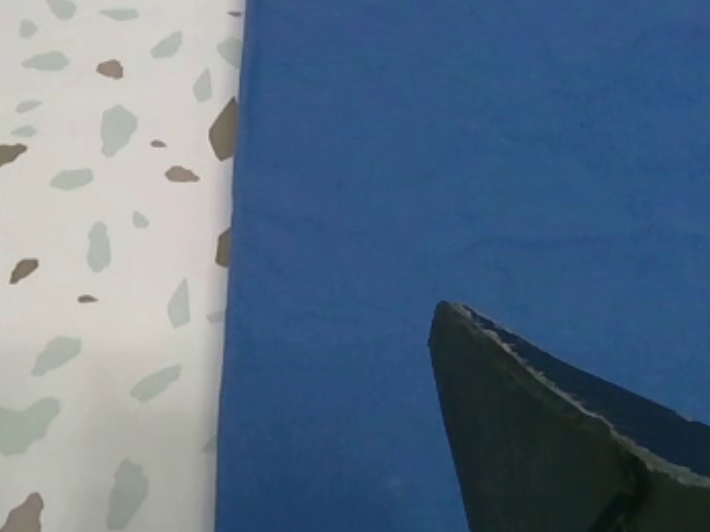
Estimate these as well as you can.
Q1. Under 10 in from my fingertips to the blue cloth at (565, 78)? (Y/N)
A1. Y.

